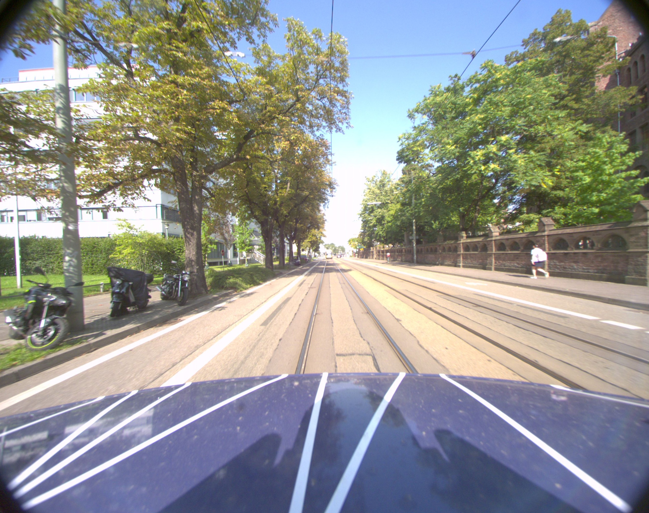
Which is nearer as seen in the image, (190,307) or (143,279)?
(143,279)

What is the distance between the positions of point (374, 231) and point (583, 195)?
47161mm

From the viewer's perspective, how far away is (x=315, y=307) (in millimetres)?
7013

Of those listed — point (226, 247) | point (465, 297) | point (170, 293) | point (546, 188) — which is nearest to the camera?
point (170, 293)

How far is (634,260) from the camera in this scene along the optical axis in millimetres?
7834

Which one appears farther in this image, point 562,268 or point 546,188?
point 546,188

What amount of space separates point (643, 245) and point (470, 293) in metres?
5.44

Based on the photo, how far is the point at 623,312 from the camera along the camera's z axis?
6.17m

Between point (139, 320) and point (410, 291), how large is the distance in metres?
9.32

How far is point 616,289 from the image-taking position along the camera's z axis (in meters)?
7.98

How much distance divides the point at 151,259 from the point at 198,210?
11.8m

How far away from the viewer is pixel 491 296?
8104mm

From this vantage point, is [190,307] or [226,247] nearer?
[190,307]

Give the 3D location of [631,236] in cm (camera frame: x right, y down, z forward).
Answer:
(1054, -80, 787)

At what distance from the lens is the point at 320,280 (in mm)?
14167

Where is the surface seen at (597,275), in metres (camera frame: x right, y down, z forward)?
(10.72, 0.65, 8.98)

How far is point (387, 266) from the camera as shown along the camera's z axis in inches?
1048

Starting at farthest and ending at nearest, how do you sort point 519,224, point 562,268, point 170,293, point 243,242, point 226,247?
point 226,247
point 243,242
point 519,224
point 562,268
point 170,293

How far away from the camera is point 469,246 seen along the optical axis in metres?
17.2

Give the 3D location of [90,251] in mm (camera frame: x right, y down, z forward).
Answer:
(-18210, -581, 17611)

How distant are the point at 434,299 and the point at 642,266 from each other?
6.92 metres

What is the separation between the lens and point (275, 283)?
45.8 feet

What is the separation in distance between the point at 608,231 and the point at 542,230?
8.50 ft
